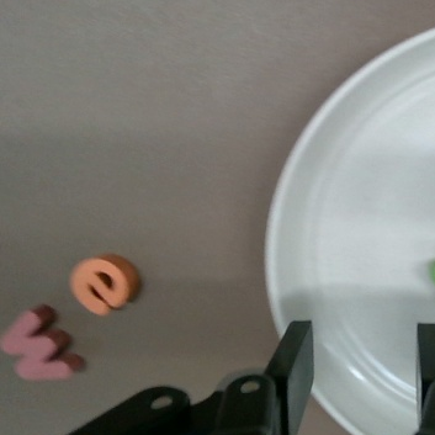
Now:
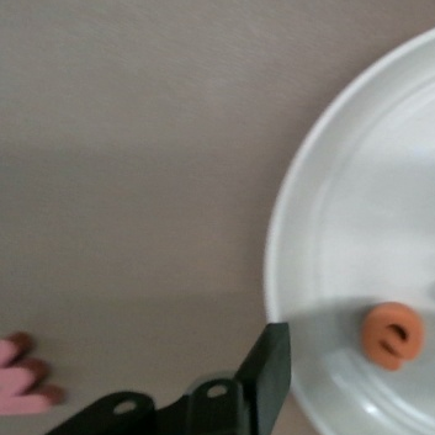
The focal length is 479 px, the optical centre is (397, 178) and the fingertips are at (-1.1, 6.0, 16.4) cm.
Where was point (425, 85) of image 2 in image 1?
[415, 84]
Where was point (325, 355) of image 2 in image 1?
[322, 331]
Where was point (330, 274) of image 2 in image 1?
[327, 256]
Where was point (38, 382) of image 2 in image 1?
[61, 351]
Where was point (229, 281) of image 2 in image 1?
[234, 262]
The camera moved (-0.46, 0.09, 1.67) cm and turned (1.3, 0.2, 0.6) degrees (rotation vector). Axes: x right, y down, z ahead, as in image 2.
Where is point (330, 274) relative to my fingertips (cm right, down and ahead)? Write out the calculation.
Match in image 1: (327, 256)
Lens distortion: small
Without the rotation = (327, 256) rotated by (-1.3, -0.2, -0.6) degrees = (326, 268)
Shift in y = 268 − 274 = -6 px, too small to triangulate
Depth ≈ 19.0 cm
Right of the camera = (x − centre x) × depth ÷ focal length = (330 − 397) × 19.0 ÷ 479 = -2.7 cm
Down from the camera = (y − centre y) × depth ÷ focal length = (274 − 178) × 19.0 ÷ 479 = 3.8 cm
Offset = (right, down, depth) − fingertips = (-2.7, 3.8, 19.0) − (-1.1, 6.0, 16.4) = (-1.6, -2.2, 2.6) cm
Between the fingers? no
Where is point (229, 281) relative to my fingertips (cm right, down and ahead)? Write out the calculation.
Match in image 1: (234, 262)
Lens distortion: small
Without the rotation = (234, 262) rotated by (-1.3, -0.2, -0.6) degrees = (232, 275)
Shift in y = 275 − 281 = -6 px, too small to triangulate
Depth ≈ 20.0 cm
Right of the camera = (x − centre x) × depth ÷ focal length = (229 − 397) × 20.0 ÷ 479 = -7.0 cm
Down from the camera = (y − centre y) × depth ÷ focal length = (281 − 178) × 20.0 ÷ 479 = 4.3 cm
Offset = (right, down, depth) − fingertips = (-7.0, 4.3, 20.0) − (-1.1, 6.0, 16.4) = (-5.9, -1.7, 3.6) cm
Between the fingers? no
